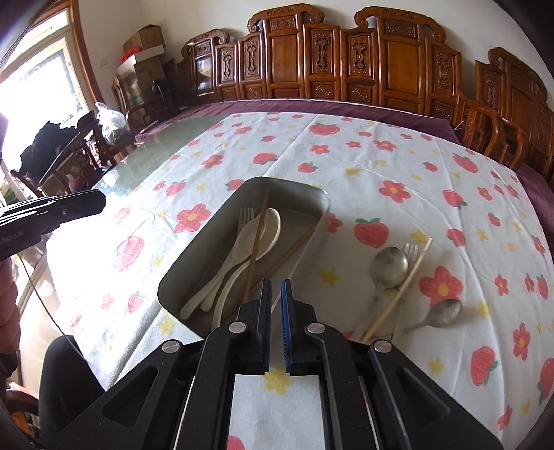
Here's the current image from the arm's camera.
Q1. From where this photo was taken, how far away is the metal tray near x=204, y=242?
A1. 9.7 inches

Q2. What's farther from the viewpoint: the spot at pixel x=319, y=86 or the pale chopstick near x=404, y=287?
A2. the spot at pixel x=319, y=86

Q3. what is distance of the dark chopstick near x=256, y=242 to the camera
A3. 9.8 inches

Q4. What's the range from the camera to the spot at pixel x=330, y=186?
A4. 13.3 inches

Q5. What's the range from the camera to the metal fork near x=410, y=249?
A5. 9.4 inches

Q6. Tell me if the metal spoon near x=389, y=263 is nearer to the camera than 6 inches. (Y/N)
A6. N

Q7. need distance the dark chopstick near x=256, y=242 to the pale chopstick near x=404, y=287
A7. 7.0 inches

Q8. The metal fork near x=410, y=249 from the metal spoon near x=389, y=263, distance?
A8. 2.1 inches

